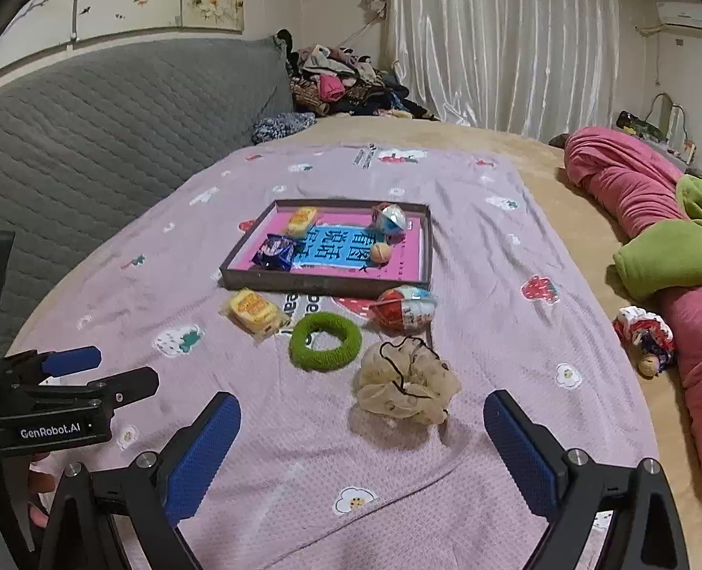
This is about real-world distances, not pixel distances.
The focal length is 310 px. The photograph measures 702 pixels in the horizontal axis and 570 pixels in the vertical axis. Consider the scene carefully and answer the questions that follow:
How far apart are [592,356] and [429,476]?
25.5 centimetres

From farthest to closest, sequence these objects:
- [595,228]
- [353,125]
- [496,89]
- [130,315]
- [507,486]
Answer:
1. [496,89]
2. [353,125]
3. [595,228]
4. [130,315]
5. [507,486]

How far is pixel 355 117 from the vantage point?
62.19 inches

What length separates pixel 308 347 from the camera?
13.18 inches

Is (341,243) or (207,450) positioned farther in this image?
(341,243)

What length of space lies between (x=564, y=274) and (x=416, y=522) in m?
0.438

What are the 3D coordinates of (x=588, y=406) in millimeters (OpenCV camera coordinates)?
(249, 122, 226)

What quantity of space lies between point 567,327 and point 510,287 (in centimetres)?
10.1

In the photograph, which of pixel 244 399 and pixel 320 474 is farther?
pixel 244 399

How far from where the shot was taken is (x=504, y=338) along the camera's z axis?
31.8cm

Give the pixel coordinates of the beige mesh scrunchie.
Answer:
(407,387)

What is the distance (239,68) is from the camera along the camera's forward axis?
110.8 centimetres

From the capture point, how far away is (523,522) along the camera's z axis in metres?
0.162

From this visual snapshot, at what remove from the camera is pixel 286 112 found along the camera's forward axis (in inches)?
63.21

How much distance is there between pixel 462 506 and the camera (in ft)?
0.610

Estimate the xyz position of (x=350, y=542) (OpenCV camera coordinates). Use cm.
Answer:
(-0.3, 19.5, 17.0)

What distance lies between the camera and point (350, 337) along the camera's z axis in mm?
314

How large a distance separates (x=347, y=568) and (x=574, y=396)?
0.896ft
